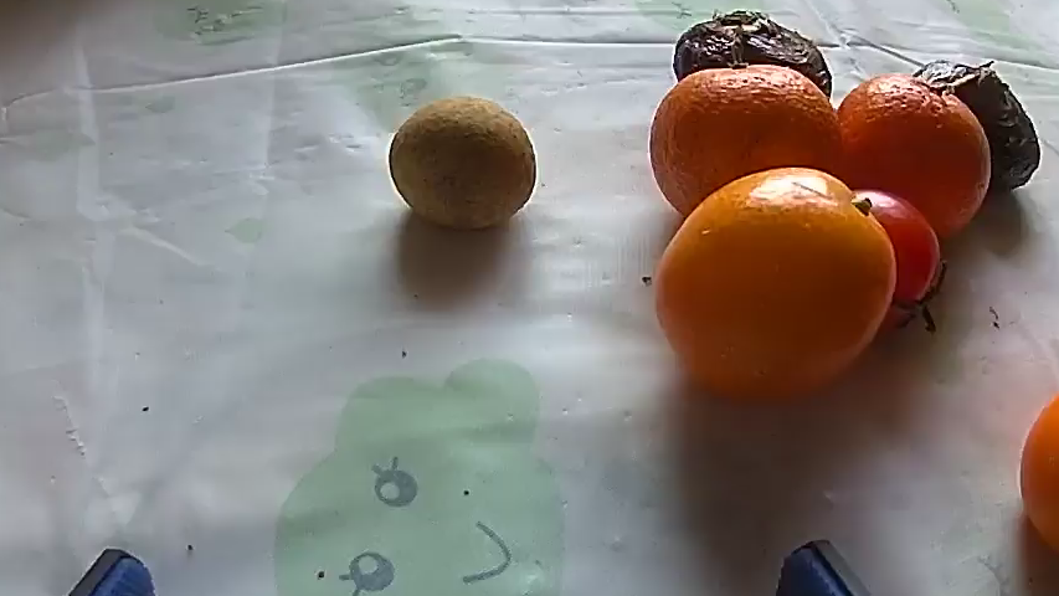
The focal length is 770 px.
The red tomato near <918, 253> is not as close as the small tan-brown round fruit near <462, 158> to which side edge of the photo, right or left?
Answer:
Left
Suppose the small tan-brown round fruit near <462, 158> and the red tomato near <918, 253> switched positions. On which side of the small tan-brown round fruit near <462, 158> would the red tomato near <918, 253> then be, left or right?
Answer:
Left
